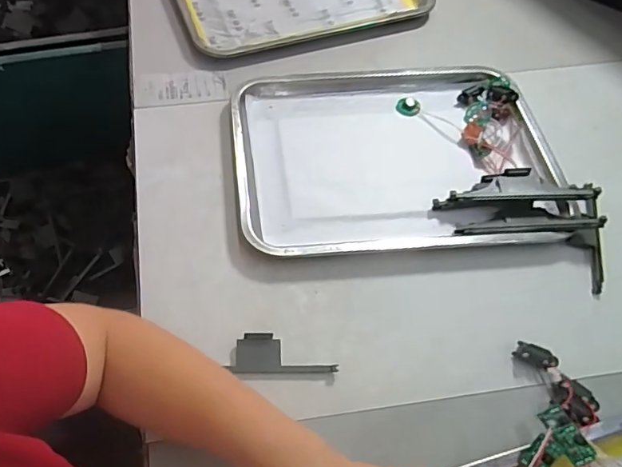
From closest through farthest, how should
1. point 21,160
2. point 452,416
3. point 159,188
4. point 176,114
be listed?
point 452,416, point 159,188, point 176,114, point 21,160

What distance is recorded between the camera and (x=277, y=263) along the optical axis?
1.612 ft

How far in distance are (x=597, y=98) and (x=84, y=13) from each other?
1.02 meters

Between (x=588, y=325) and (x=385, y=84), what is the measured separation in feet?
1.17

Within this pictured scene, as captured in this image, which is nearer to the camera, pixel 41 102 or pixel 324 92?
pixel 324 92

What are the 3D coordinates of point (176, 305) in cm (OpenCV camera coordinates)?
(-13.2, 7.0, 45.7)

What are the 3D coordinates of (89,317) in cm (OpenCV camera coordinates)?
(-16.9, 6.4, 35.1)

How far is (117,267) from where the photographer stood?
78.7 centimetres

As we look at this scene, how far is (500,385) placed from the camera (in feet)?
1.49

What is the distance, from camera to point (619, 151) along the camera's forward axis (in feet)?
2.04

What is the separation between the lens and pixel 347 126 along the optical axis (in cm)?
62.2

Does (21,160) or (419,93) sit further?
(21,160)

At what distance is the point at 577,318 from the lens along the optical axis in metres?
0.51

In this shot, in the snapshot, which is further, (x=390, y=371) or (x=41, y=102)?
(x=41, y=102)

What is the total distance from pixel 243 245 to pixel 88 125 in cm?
50.4

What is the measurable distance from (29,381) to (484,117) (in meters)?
0.57

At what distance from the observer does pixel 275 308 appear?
0.47 metres

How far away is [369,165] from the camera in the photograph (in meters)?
0.59

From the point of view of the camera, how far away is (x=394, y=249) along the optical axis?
0.50m

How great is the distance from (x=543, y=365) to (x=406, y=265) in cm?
14.9

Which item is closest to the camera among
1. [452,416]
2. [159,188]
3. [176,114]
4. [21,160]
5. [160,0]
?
[452,416]

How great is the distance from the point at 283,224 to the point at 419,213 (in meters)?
0.15

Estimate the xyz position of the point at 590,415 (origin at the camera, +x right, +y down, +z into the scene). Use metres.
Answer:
(0.227, 0.151, 0.428)
